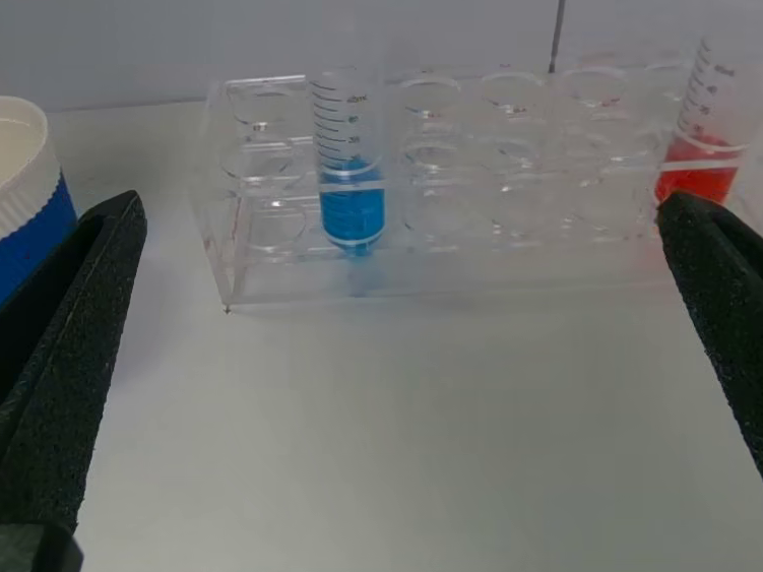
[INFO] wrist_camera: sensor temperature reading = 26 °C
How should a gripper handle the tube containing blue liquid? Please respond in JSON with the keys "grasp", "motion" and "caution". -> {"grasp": "Hold the upper part of the tube gently from the sides", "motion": "Lift it straight up out of its hole while keeping it upright", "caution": "Avoid squeezing hard or tilting, as the liquid may spill"}
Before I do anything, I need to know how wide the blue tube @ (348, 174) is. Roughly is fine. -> 24 millimeters
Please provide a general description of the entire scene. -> A clear plastic rack with rows of round holes stands on a pale surface, holding a graduated tube of blue liquid and, towards the right, another of red liquid. Part of a white and blue round object is visible at the left edge. The dark fingers of a gripper extend into view from both sides.
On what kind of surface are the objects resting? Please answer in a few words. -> A plain, whitish flat surface.
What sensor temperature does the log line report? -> The log line reports a sensor temperature of 26 °C.
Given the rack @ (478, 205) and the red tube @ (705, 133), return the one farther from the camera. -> the rack
